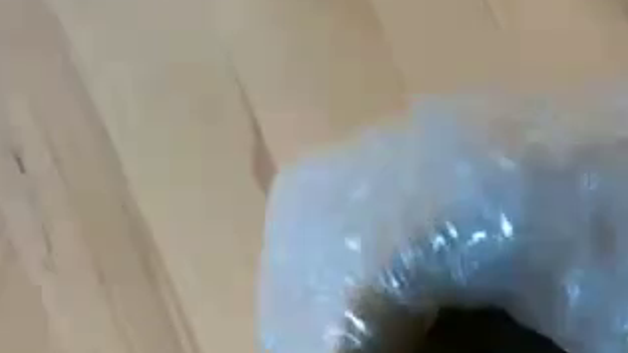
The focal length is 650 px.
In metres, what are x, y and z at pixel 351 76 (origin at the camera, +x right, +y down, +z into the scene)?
(0.011, -0.026, 0.176)

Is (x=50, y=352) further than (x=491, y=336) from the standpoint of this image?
Yes

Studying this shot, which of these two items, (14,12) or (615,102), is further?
(14,12)

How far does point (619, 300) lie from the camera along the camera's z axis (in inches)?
4.62

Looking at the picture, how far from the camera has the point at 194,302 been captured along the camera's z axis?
190mm

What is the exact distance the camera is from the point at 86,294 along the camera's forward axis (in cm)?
19.9

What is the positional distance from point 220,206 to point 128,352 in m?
0.052

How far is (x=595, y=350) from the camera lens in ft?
0.374

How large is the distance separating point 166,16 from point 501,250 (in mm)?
123

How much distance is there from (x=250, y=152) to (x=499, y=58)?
7.2 centimetres

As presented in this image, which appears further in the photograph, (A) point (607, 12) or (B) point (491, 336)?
(A) point (607, 12)

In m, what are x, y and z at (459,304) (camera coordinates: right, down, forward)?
(0.024, 0.021, 0.104)

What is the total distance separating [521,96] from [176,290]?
11.0cm

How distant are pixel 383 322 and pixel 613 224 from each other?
0.052 metres

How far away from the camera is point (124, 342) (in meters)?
0.196

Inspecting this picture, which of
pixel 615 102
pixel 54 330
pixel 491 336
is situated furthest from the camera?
pixel 54 330

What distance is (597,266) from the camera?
11.6 cm

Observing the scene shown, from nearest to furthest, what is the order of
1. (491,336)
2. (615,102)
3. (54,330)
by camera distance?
(491,336), (615,102), (54,330)

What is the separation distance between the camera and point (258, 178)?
0.184 m

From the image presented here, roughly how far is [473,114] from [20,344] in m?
0.150

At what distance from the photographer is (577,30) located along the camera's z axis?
0.519 feet

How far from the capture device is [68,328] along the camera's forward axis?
0.201m

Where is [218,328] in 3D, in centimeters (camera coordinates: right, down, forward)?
(-2.7, 4.3, 18.8)
